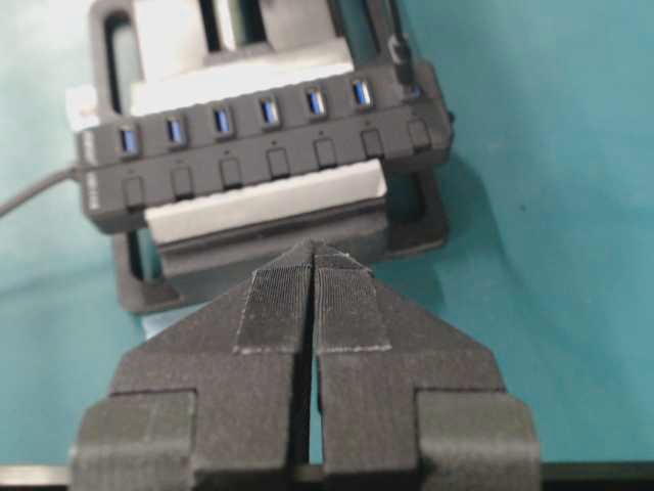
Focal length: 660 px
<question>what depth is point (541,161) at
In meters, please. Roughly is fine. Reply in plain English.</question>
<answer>From where the picture was taken, point (541,161) is about 0.34 meters away.</answer>
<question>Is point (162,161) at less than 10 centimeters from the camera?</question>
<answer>no</answer>
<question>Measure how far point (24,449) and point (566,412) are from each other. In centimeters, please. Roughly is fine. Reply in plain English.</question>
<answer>Between point (24,449) and point (566,412), the distance is 25 centimeters.</answer>
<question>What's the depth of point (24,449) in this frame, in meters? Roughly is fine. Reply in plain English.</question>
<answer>The depth of point (24,449) is 0.31 meters.</answer>
